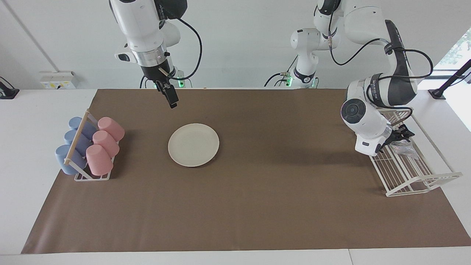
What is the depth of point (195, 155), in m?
0.991
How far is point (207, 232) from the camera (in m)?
0.818
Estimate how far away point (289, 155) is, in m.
1.015
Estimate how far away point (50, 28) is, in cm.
155.3
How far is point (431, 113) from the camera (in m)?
1.184
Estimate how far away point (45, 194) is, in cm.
88.4
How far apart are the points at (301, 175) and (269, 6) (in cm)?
115.6
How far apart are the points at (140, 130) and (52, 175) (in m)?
0.381
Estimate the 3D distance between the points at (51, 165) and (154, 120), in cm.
45.3
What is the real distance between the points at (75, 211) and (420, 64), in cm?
259.1
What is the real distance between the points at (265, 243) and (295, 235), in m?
0.114
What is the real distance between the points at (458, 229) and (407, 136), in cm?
43.6
